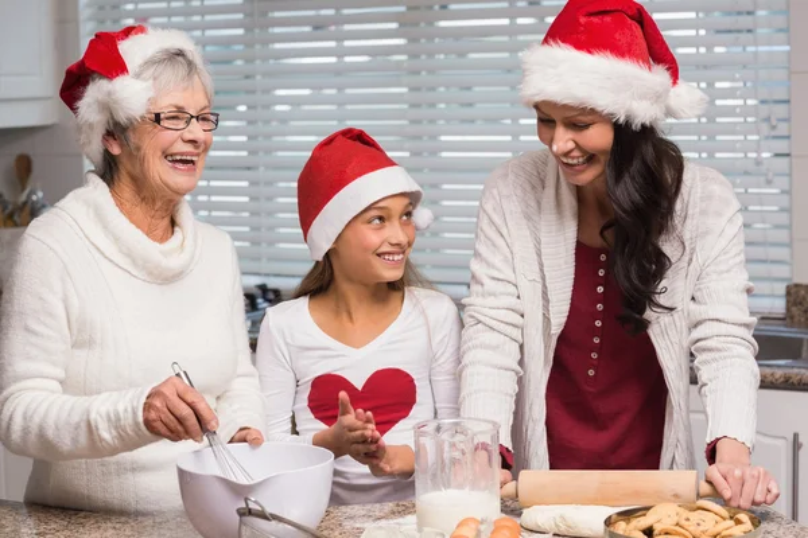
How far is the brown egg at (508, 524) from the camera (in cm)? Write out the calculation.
Opposite edges: (494, 522), (520, 527)
Actual span ≈ 3.4 cm
Span in pixels = √((520 − 494)² + (527 − 522)²) = 26 px
Focal length ≈ 1610 px
Distance from the camera = focal length × actual span ÷ span in pixels = 1610 × 3.4 ÷ 26 = 210.5 cm
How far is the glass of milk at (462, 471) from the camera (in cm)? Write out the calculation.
Opposite edges: (448, 418), (448, 537)
Actual span ≈ 16.3 cm
Span in pixels = 537 − 418 = 119 px
Distance from the camera = focal length × actual span ÷ span in pixels = 1610 × 16.3 ÷ 119 = 220.5 cm
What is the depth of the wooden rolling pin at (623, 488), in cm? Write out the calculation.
Opposite edges: (500, 488), (714, 488)
Actual span ≈ 30.4 cm
Span in pixels = 714 − 500 = 214 px
Distance from the camera = focal length × actual span ÷ span in pixels = 1610 × 30.4 ÷ 214 = 228.7 cm
